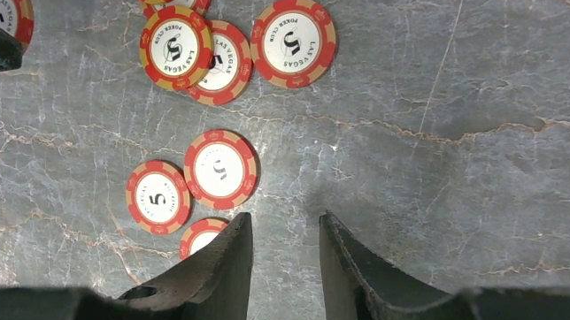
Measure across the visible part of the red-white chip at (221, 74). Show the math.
True size ≈ 3.8 cm
Endpoints: (212, 105), (236, 27)
Size in pixels = √((236 - 212)² + (105 - 27)²) = 82 px
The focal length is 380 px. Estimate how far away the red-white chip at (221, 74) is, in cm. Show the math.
Distance from the camera = focal length × true size / size in pixels = 380 × 3.8 / 82 = 17.6 cm
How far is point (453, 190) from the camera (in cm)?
16.2
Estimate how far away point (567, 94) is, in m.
0.146
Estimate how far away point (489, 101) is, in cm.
15.4
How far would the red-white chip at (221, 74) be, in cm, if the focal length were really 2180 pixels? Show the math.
Distance from the camera = focal length × true size / size in pixels = 2180 × 3.8 / 82 = 101.0 cm
